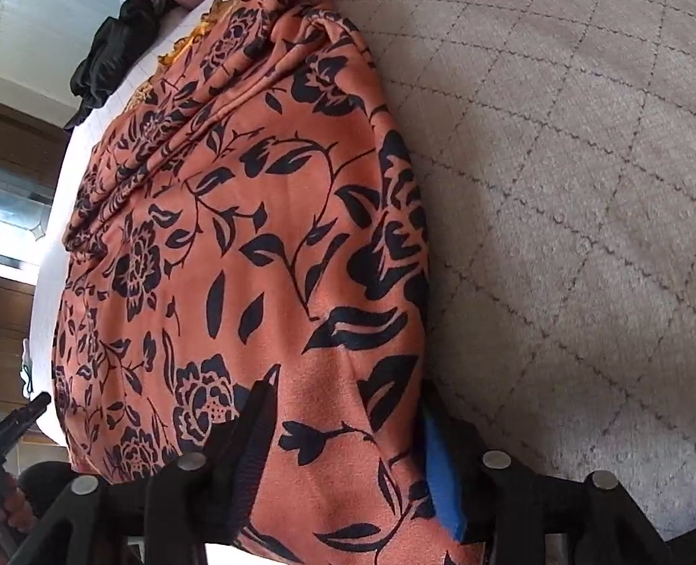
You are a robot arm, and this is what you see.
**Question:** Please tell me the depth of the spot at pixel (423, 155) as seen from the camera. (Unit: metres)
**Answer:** I'd estimate 0.149 metres.

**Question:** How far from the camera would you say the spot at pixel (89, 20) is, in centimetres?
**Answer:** Roughly 69.8 centimetres from the viewpoint.

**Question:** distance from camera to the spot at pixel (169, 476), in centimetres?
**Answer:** Estimated at 6.9 centimetres.

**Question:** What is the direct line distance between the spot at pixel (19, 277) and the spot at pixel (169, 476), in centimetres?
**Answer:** Looks like 126.5 centimetres.

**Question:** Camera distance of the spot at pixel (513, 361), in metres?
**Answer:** It's roughly 0.112 metres from the lens.

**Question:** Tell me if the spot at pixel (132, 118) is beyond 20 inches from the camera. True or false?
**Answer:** False.

